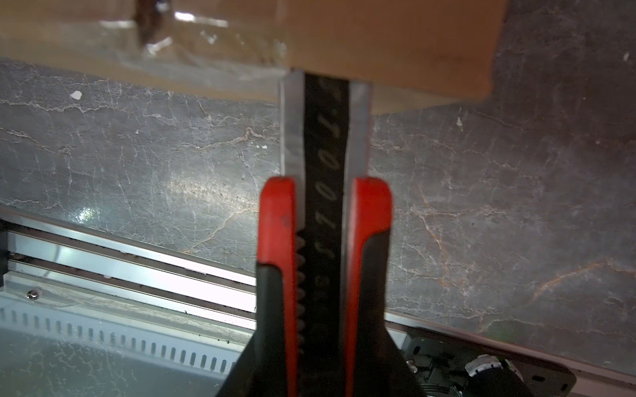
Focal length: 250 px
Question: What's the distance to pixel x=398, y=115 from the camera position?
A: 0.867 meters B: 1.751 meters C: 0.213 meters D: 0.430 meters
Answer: C

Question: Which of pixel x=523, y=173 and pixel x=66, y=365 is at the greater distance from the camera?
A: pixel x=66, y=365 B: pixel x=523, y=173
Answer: A

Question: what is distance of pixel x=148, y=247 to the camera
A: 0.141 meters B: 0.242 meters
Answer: B

